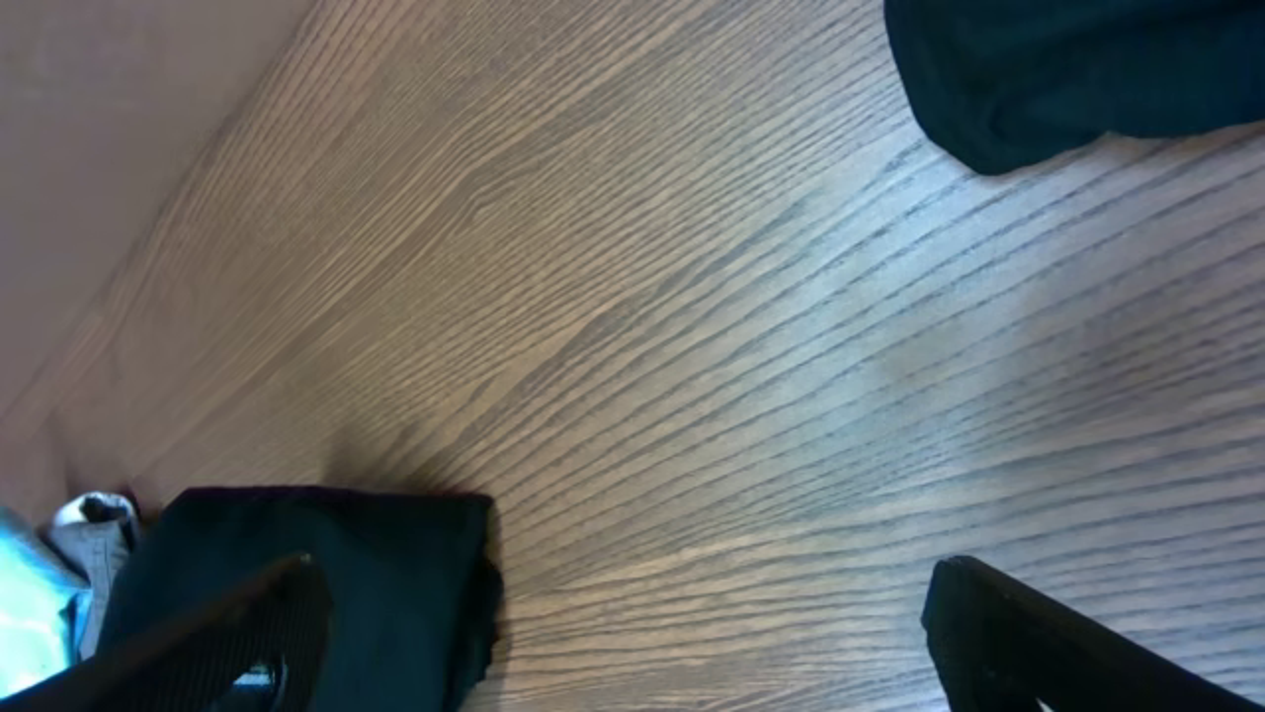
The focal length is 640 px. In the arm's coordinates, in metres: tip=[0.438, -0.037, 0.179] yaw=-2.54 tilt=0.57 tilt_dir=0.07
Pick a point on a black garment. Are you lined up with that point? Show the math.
Black garment: at (1030, 76)
Spot straight below the gripper: (855, 378)
Offset right in the picture ≈ 0.051 m
Offset up in the picture ≈ 0.102 m
Picture right, in the arm's axes = (cos(yaw), sin(yaw)) = (cos(-2.54), sin(-2.54)) = (-0.824, -0.566)
Picture up, in the arm's axes = (-sin(yaw), cos(yaw)) = (0.566, -0.824)
Move = offset right × picture right + offset up × picture up = 0.051 × (-0.824, -0.566) + 0.102 × (0.566, -0.824) = (0.016, -0.113) m
New position = tip + move = (0.438, -0.037) + (0.016, -0.113) = (0.454, -0.150) m
Length of the move = √(0.016² + (-0.113)²) = 0.114 m
Lined up (within 0.02 m)? 0.114 ≥ 0.02, so no
